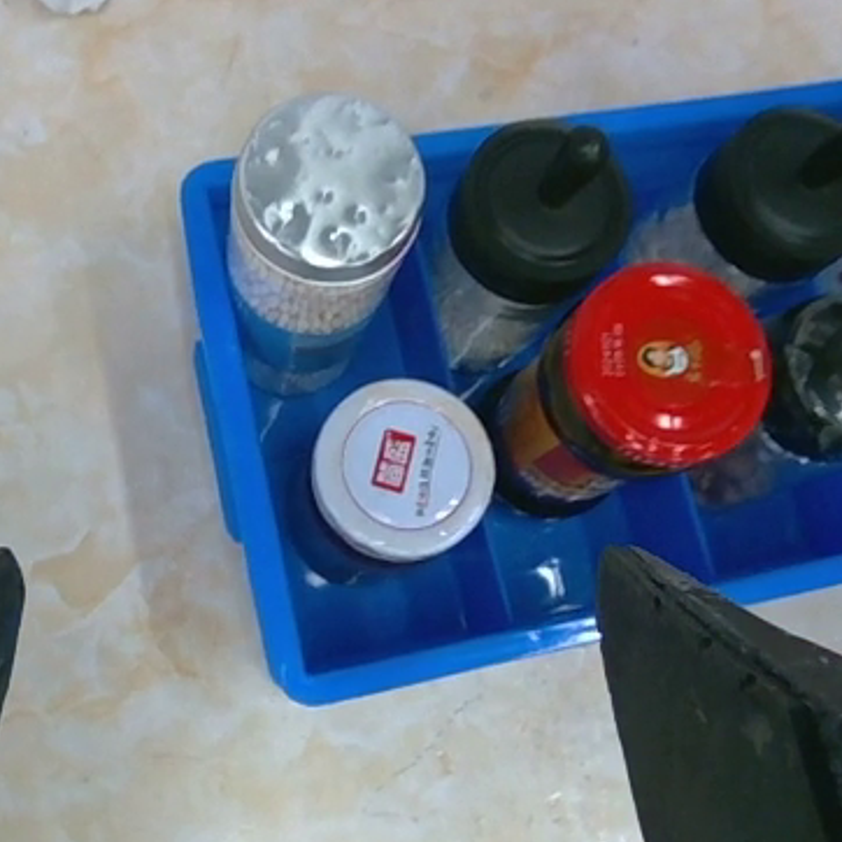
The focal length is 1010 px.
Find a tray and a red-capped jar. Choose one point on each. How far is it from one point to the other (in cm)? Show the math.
Tray: pixel (482, 608), depth ~ 40.6 cm
Red-capped jar: pixel (633, 403), depth ~ 30.8 cm
Difference in the image plane ~ 8.4 cm
Depth difference = 40.6 - 30.8 = 9.8 cm
Total distance = sqrt(difference in the image plane**2 + depth difference**2) = sqrt(8.4**2 + 9.8**2) = 12.9 cm
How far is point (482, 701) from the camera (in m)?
0.42
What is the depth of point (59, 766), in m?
0.40
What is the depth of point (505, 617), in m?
0.39
